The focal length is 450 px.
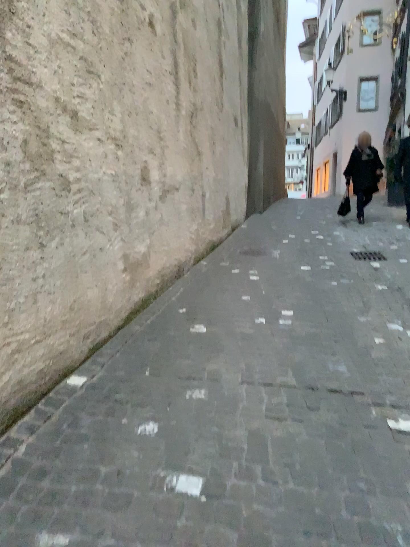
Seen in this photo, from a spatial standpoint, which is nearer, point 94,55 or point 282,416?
point 282,416

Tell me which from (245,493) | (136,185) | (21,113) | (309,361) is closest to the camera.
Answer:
(245,493)

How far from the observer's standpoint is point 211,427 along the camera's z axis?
1966 mm

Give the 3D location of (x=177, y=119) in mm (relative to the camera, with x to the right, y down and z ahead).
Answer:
(-249, -1368, 4211)

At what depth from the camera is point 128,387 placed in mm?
2295

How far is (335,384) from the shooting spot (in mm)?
2348

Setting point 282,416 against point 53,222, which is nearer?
point 282,416

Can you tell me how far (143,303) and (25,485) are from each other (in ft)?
6.27

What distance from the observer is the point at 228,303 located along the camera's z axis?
3.53 meters

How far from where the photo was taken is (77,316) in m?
2.48

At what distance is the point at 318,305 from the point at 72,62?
2.38 m

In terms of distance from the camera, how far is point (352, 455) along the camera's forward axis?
1.80m

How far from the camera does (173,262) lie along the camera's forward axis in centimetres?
418

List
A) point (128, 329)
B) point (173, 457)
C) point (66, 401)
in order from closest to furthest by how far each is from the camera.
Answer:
point (173, 457), point (66, 401), point (128, 329)

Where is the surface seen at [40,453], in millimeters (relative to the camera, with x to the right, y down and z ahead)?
(-643, 728, 1787)

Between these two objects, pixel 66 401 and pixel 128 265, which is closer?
pixel 66 401

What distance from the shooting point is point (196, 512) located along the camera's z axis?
1.50 meters

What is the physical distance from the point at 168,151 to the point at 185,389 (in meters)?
2.35

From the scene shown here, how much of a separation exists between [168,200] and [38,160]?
196 cm

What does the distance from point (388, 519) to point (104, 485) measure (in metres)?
0.97

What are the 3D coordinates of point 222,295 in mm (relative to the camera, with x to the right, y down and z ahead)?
(147, 224, 3715)

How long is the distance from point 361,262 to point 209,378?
306cm

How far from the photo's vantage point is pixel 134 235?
10.7 ft
